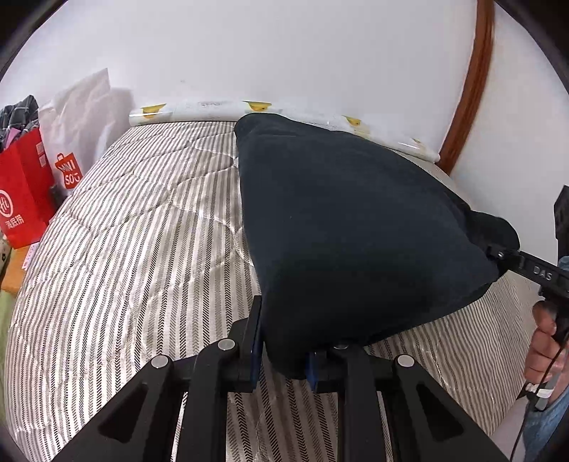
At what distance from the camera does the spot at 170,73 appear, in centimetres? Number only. 33.4
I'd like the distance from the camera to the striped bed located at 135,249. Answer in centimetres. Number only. 15.9
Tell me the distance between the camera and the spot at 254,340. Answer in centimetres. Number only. 8.1
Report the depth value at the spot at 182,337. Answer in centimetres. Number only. 12.1
